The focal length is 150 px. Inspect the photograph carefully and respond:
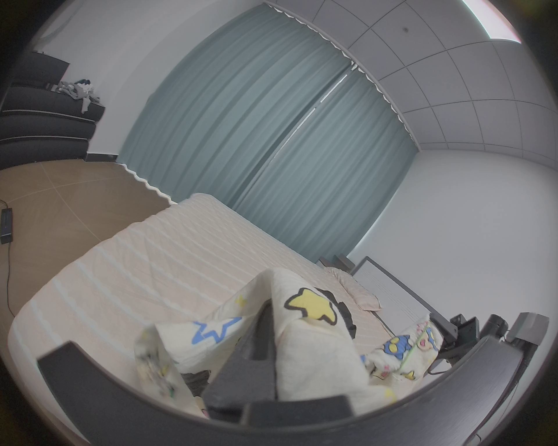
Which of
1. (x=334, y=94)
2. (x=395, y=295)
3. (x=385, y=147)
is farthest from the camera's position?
(x=385, y=147)

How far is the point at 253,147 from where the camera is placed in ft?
4.838

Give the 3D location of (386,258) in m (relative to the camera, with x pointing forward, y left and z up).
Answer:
(1.582, -1.332, -0.438)

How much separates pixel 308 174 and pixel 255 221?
0.805 meters

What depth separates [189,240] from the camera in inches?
21.34

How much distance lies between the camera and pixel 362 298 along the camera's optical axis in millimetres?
1242

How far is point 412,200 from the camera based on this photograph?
1.634 m

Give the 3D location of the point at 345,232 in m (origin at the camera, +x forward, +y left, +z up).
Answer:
(2.002, -0.934, -0.128)

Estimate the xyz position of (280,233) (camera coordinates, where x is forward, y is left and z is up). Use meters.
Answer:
(1.822, -0.020, -0.128)

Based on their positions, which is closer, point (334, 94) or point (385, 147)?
point (334, 94)

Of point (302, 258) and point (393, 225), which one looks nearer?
point (302, 258)

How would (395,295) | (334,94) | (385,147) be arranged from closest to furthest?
(395,295) < (334,94) < (385,147)

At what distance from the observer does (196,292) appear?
364mm

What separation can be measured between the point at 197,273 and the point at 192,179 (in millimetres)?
1396

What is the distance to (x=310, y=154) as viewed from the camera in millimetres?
1592

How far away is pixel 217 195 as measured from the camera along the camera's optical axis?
1564 millimetres

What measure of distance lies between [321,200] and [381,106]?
166.3 cm

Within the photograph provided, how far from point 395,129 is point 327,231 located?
1.870 m

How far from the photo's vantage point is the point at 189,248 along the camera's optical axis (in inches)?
19.87

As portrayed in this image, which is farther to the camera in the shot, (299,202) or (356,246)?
(356,246)

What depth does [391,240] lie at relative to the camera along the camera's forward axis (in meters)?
1.649

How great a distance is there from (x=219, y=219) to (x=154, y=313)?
0.734 m

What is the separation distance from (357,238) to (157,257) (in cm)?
230.9
